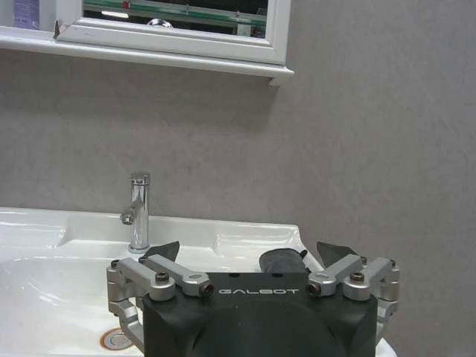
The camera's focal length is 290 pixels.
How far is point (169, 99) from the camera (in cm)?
73.5
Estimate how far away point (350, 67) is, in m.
0.77
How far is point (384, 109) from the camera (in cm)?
79.0
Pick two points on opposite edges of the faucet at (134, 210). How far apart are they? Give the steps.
Physical size ≈ 19.4 cm
Edges: (133, 252), (135, 172)
Size in the image = √((135 - 133)² + (252 - 172)²) = 80 px
